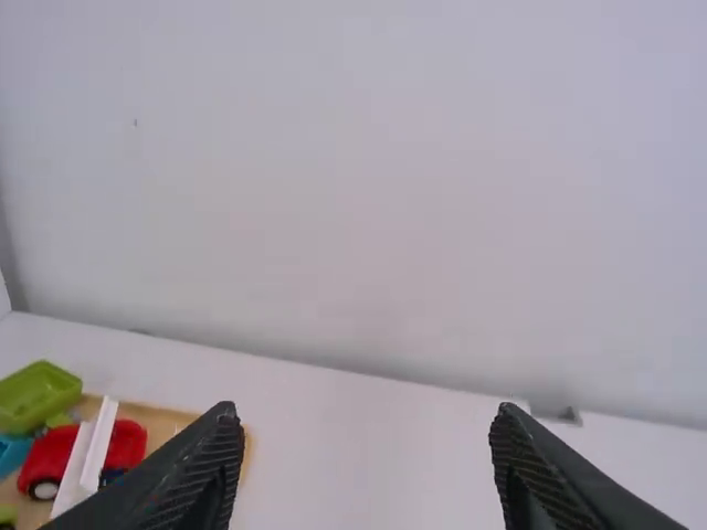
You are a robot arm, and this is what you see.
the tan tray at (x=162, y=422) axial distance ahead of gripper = 27.2 cm
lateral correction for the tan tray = left 21.7 cm
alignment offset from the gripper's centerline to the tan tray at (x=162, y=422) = left 21.7 cm, down 27.9 cm
